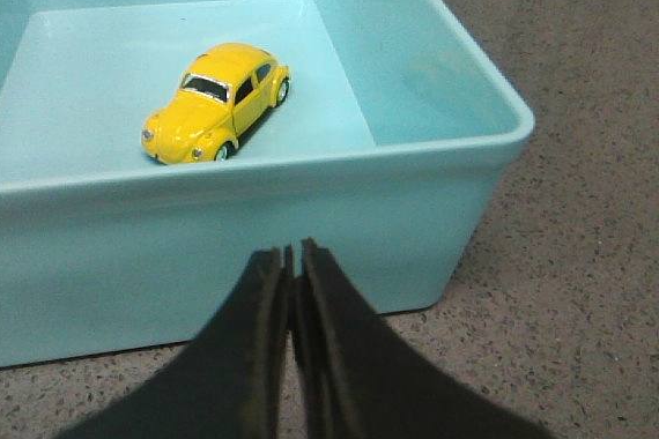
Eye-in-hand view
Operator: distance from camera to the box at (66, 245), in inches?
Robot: About 6.9 inches.
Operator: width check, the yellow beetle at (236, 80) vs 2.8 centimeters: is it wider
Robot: Yes.
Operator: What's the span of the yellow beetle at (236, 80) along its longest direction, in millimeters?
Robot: About 88 millimeters.
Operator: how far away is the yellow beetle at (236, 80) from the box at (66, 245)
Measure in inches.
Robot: About 6.0 inches.
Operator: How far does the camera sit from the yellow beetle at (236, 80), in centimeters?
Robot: About 30.6 centimeters.
